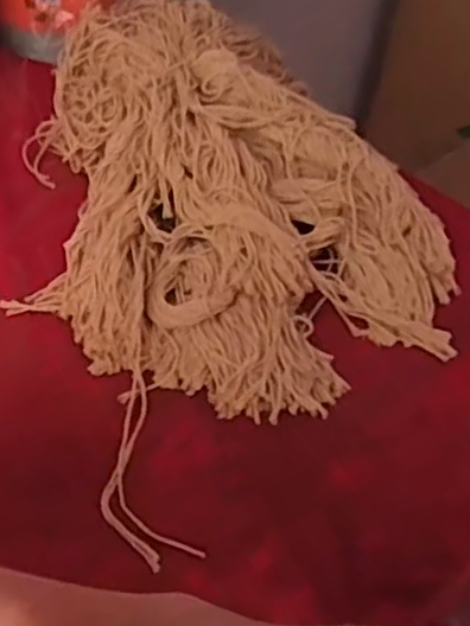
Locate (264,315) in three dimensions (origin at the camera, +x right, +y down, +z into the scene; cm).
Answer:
(1.7, 0.2, 48.1)

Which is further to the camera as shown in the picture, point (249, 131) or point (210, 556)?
point (249, 131)

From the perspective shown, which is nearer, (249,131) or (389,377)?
(389,377)

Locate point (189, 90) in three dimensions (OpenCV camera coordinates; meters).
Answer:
(-0.032, -0.152, 0.546)

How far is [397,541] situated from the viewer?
1.378 feet

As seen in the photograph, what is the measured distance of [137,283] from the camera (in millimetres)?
489

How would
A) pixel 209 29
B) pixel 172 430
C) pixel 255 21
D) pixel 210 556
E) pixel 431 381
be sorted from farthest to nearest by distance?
pixel 255 21, pixel 209 29, pixel 431 381, pixel 172 430, pixel 210 556

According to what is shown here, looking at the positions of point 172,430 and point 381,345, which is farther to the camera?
point 381,345

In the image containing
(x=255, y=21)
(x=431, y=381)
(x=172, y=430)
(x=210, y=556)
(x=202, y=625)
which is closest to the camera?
(x=202, y=625)

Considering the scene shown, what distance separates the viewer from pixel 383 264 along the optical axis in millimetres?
527

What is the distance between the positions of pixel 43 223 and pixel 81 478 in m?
0.202

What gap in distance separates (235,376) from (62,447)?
0.356 feet

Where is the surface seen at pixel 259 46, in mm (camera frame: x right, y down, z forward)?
(18, -207, 626)

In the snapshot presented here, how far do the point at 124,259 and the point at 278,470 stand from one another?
0.530 feet

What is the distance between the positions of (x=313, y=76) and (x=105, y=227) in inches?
57.07

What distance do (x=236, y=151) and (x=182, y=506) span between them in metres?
0.236

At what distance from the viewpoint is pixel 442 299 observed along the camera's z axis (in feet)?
1.767

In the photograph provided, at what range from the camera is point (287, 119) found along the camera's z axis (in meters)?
0.541

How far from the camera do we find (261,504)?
42.6cm

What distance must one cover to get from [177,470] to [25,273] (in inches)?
7.04

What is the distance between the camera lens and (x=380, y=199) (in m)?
0.531

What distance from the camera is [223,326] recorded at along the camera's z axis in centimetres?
48.1

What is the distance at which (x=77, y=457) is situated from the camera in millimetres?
443
